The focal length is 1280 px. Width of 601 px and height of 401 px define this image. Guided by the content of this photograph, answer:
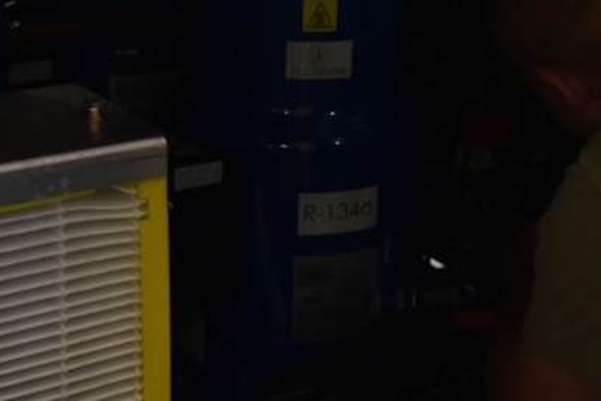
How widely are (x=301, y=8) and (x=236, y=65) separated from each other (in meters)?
0.10

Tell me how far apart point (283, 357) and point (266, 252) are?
0.41 ft

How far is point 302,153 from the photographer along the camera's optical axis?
141cm

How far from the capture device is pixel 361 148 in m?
1.43

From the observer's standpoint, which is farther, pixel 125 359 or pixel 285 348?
pixel 285 348

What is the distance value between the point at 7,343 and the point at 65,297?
0.04m

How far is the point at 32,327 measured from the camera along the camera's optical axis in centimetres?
66

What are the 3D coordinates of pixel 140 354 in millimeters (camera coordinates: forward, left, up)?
(709, 87, -84)

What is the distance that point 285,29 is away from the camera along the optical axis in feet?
4.49

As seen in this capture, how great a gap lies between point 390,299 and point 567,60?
0.45m

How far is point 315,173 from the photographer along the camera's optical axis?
1.42 meters

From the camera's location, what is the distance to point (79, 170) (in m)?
0.64

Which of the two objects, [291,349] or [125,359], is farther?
[291,349]

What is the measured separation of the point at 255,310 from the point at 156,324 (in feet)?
2.44

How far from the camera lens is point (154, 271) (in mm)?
696

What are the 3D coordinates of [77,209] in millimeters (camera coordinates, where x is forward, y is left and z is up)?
(655, 112, -5)

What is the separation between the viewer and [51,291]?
66 cm

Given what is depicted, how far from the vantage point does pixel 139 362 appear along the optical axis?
0.71 metres

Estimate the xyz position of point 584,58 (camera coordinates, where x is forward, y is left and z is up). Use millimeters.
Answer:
(1136, -256, 128)

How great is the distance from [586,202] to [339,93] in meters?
0.49
